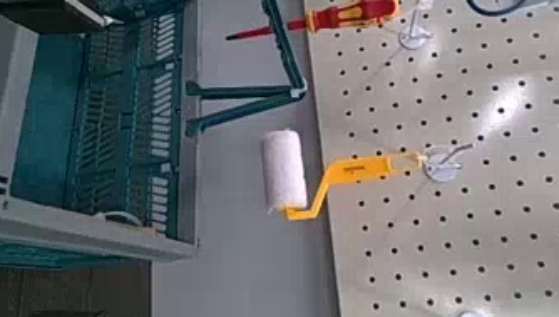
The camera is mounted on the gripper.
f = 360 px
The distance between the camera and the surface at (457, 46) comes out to 18 in.
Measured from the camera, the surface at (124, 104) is 16 in away.
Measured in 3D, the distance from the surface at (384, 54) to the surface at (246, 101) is 8 in.
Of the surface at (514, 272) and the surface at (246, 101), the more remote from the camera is the surface at (246, 101).
